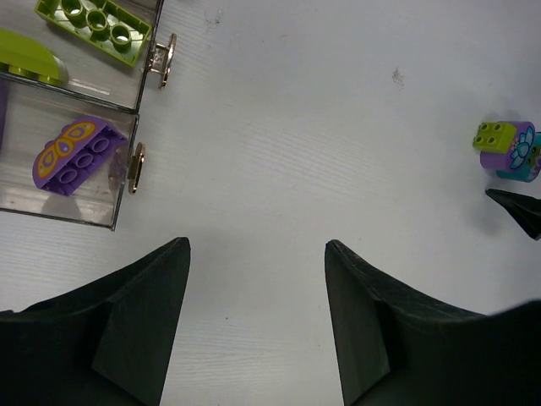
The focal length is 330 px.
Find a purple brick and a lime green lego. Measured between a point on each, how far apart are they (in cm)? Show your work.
Purple brick: pixel (76, 154), depth ≈ 22.1 cm
Lime green lego: pixel (494, 137), depth ≈ 38.2 cm
Gap across the image ≈ 39.8 cm
Depth gap = 38.2 − 22.1 = 16.1 cm
Straight-line distance = √(gap across the image² + depth gap²) = √(39.8² + 16.1²) = 42.9 cm
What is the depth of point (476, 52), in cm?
37.0
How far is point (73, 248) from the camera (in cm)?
26.9
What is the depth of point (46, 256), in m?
0.263
